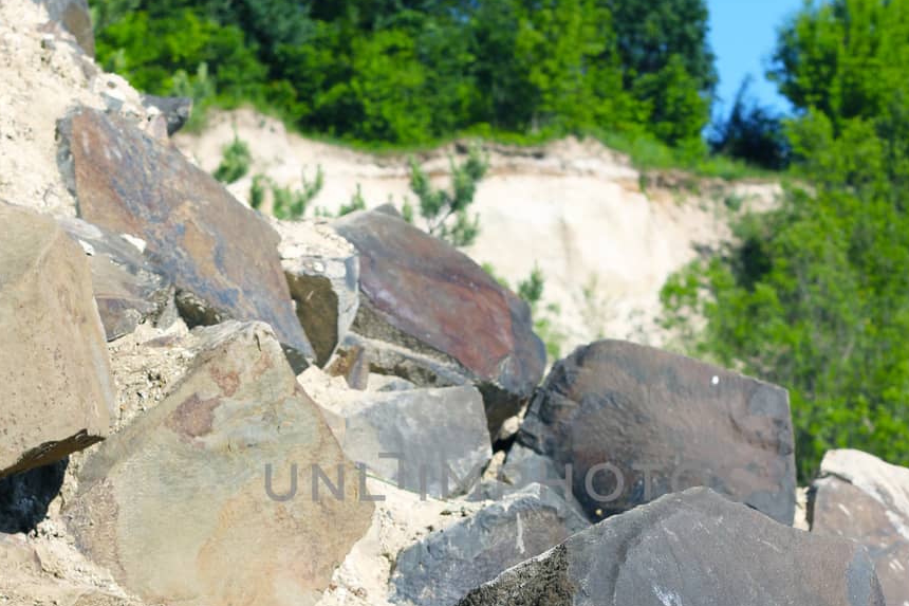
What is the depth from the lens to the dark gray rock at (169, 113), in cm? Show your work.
Edge pixels: (142, 104), (193, 104)
Physical size across the view ≈ 20.2 cm
Apparent size = 193 − 142 = 51 px
Focal length ≈ 1780 px
Depth = focal length × physical size / apparent size = 1780 × 20.2 / 51 = 705.0 cm
